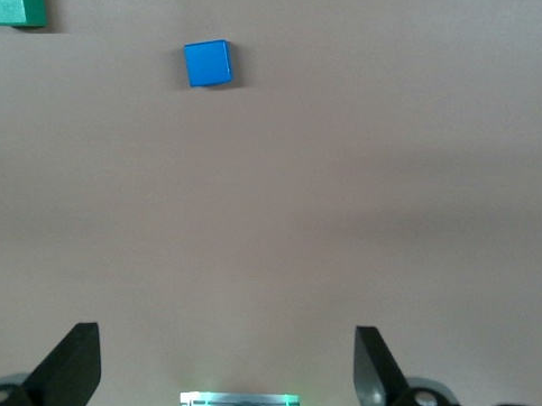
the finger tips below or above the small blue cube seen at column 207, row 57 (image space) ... below
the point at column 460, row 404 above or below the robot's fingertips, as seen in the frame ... below
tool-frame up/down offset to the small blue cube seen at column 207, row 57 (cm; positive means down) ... -16.0
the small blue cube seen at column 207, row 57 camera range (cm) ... 51.4
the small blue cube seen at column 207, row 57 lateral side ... left
